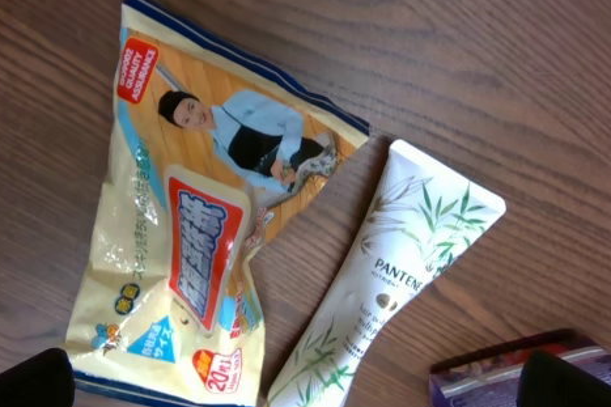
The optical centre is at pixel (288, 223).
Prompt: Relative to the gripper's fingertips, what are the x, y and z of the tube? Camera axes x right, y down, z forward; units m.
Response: (0.083, -0.041, 0.145)

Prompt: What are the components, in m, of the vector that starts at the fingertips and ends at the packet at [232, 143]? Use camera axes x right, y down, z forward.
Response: (-0.025, -0.072, 0.106)

